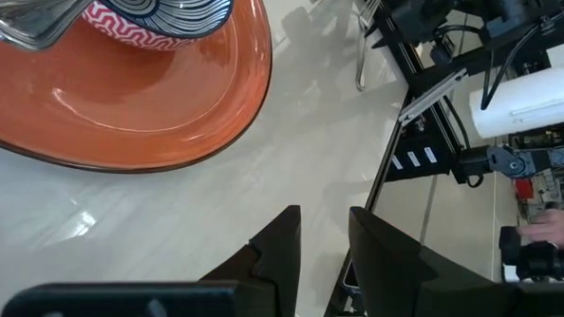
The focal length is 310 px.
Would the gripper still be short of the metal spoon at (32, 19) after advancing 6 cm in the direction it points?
no
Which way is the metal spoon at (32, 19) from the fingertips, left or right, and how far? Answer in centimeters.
left: 11.3
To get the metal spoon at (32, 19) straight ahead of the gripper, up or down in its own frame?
up
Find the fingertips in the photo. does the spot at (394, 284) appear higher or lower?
lower
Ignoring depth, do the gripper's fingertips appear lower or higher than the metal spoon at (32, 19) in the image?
lower
